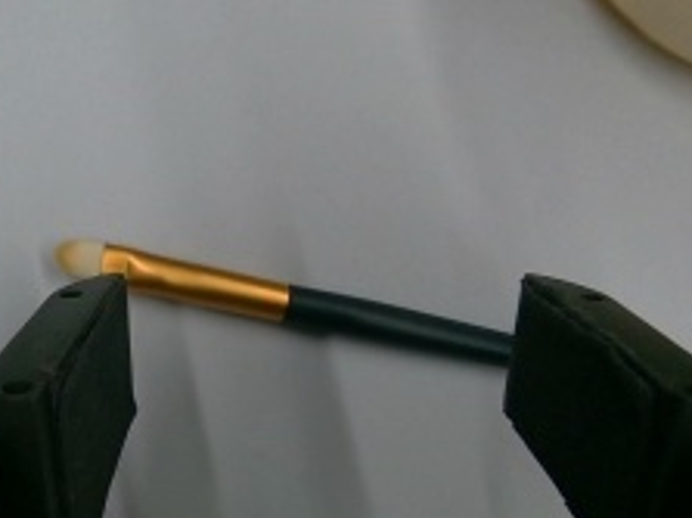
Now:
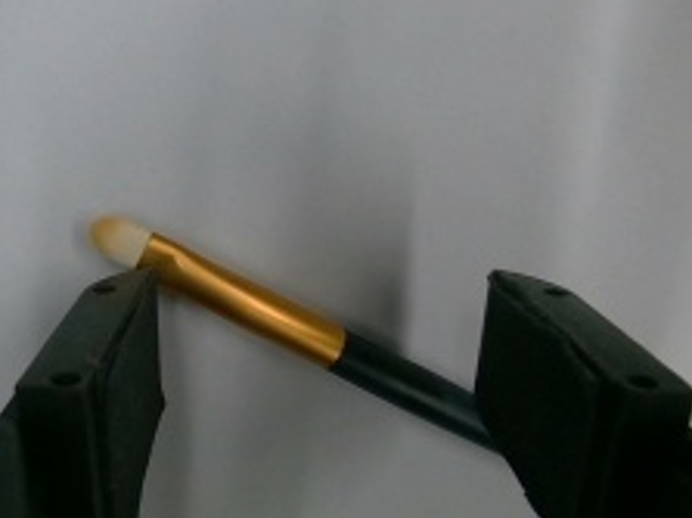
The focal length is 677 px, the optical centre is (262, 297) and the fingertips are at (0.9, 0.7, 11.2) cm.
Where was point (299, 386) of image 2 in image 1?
[286, 361]
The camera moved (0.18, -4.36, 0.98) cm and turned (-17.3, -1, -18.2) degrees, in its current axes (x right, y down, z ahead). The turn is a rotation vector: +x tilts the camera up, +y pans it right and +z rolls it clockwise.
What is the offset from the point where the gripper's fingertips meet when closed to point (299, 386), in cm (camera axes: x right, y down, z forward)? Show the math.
Match in image 1: (286, 361)
Lens distortion: small
Without the rotation = (286, 361) rotated by (17.3, 1, 18.2) degrees = (309, 164)
Parallax in y = 164 - 386 = -222 px
Pixels from centre = 164 - 297 = -133 px
Depth = (focal length * move down - pixels from centre * move ahead) / parallax = (677 * (-4.36) - (-133) * 0.98) / (-222) = (-2951.72 - (-130.34)) / (-222) = -2821.38 / (-222) = 12.7 cm
Right of the camera = (x - centre x) * depth / focal length = (299 - 262) * 12.7 / 677 = 0.7 cm
Down from the camera = (y - centre y) * depth / focal length = (386 - 297) * 12.7 / 677 = 1.7 cm
From the fingertips = (right, down, depth) - fingertips = (0.7, 1.7, 12.7) - (0.9, 0.7, 11.2) = (-0.2, 1.0, 1.5) cm
Between the fingers? maybe
